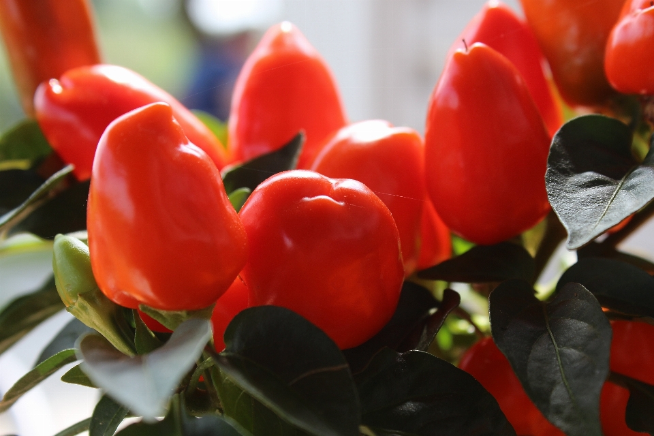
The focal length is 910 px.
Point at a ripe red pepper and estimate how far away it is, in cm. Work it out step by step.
Location: (160, 217)
Opposite edges: (131, 113), (187, 309)
Size in pixels = √((187 - 131)² + (309 - 113)²) = 204 px
Physical size ≈ 3.2 cm
Depth = focal length · physical size / size in pixels = 910 · 3.2 / 204 = 14.3 cm
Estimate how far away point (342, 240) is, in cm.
15.1
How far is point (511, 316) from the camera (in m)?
0.16
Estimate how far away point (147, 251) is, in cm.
14.0
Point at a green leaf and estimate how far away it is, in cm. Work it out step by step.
Location: (145, 370)
Opposite edges: (92, 381), (201, 352)
Size in pixels = √((201 - 92)² + (381 - 352)²) = 113 px
Physical size ≈ 1.6 cm
Depth = focal length · physical size / size in pixels = 910 · 1.6 / 113 = 12.9 cm
